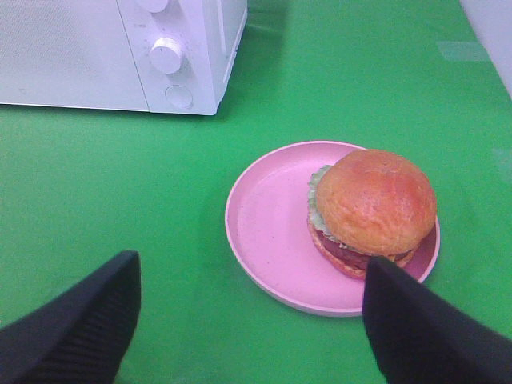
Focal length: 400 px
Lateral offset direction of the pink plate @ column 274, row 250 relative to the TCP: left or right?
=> right
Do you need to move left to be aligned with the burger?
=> no
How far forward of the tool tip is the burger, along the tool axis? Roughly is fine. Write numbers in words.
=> eighteen centimetres
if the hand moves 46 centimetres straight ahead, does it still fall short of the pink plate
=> no
